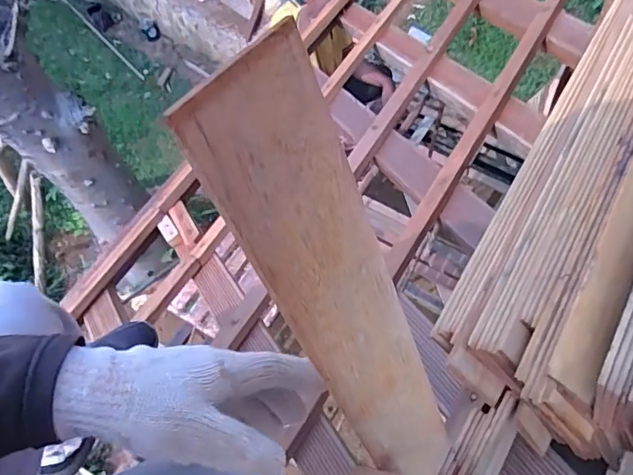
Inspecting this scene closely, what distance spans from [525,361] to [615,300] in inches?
3.99

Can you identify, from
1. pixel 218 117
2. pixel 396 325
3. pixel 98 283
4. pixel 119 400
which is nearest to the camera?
pixel 218 117

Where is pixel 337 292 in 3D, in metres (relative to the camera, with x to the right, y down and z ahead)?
(0.012, 0.032, 0.303)

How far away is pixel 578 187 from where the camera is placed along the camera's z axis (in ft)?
1.89

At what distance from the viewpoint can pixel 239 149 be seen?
22.3cm

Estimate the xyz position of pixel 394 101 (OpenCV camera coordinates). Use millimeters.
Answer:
(160, -277, 1086)

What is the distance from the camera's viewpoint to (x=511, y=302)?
52.0cm

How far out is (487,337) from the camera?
504 millimetres

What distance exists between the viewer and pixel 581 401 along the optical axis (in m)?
0.45

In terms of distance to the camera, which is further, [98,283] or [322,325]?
[98,283]

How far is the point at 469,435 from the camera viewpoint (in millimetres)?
529

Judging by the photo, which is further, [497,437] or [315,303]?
[497,437]

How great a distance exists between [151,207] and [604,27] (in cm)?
90.8

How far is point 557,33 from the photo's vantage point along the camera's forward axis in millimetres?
1059

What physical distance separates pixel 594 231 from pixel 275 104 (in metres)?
0.42

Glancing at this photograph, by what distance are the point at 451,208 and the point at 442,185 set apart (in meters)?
0.04

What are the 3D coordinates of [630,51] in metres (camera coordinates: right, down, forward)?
(0.407, -0.240, 0.684)

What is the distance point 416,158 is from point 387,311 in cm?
73.2

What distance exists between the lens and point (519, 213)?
59.3 centimetres

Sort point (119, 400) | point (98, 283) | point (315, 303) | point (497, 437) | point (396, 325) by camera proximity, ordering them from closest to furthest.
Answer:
point (315, 303) < point (119, 400) < point (396, 325) < point (497, 437) < point (98, 283)

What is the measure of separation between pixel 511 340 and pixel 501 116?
1.867 feet

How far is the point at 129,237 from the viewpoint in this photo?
1152 millimetres
